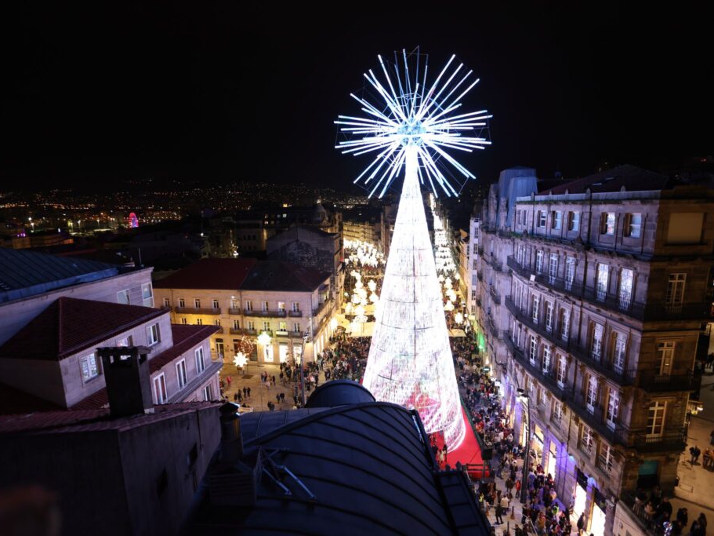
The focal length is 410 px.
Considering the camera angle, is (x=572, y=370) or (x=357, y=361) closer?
(x=572, y=370)

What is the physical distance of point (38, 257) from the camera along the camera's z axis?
2117 cm

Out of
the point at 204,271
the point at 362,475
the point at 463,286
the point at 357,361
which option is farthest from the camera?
the point at 463,286

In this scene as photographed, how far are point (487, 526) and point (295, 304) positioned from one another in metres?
32.7

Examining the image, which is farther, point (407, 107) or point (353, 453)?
point (407, 107)

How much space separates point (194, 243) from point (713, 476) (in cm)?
7360

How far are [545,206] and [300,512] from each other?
979 inches

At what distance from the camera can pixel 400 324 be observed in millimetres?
22706

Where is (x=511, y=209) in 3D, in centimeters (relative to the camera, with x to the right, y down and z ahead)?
(1345, -511, 3526)

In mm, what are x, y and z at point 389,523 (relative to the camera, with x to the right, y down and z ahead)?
(752, 5910, 9482)

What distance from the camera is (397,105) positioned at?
2177cm

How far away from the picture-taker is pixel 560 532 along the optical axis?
19708 millimetres

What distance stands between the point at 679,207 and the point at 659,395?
8743mm

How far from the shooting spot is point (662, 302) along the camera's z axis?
1850 centimetres

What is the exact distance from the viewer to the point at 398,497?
1078 cm

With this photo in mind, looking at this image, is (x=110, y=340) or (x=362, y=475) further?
(x=110, y=340)

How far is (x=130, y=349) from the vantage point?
30.9ft

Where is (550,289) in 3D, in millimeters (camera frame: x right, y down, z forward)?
(12136, 1375, 25305)

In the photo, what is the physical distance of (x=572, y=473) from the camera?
74.8 feet

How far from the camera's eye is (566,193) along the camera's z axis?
2462 centimetres

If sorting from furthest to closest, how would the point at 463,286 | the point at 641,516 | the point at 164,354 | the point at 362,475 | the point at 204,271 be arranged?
the point at 463,286, the point at 204,271, the point at 164,354, the point at 641,516, the point at 362,475

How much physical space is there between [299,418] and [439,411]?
1324cm

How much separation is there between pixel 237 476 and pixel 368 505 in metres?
3.53
